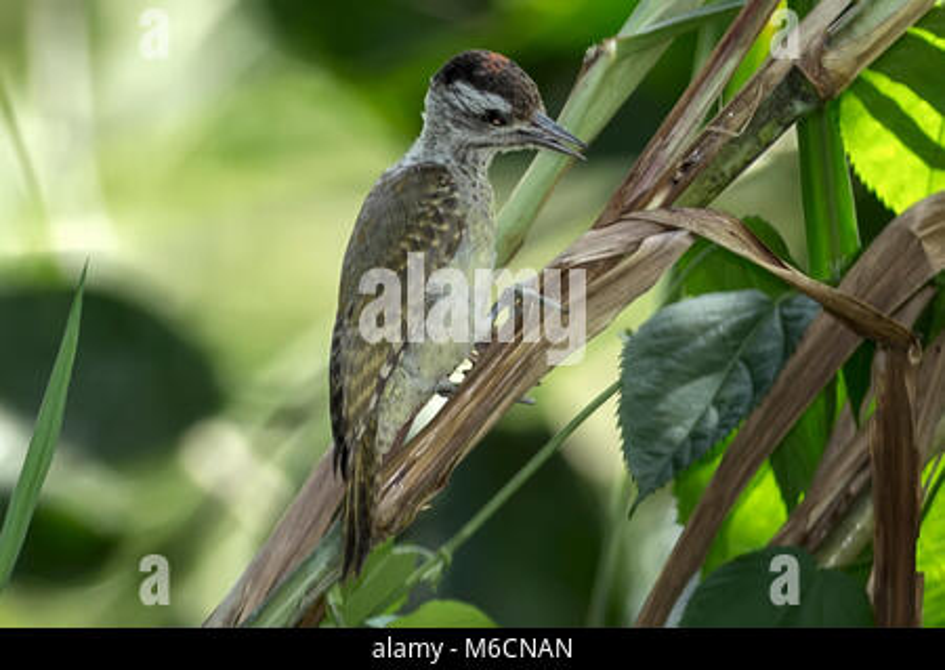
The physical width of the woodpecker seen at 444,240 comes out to 0.041 m.
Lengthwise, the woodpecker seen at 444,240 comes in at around 0.155 m.
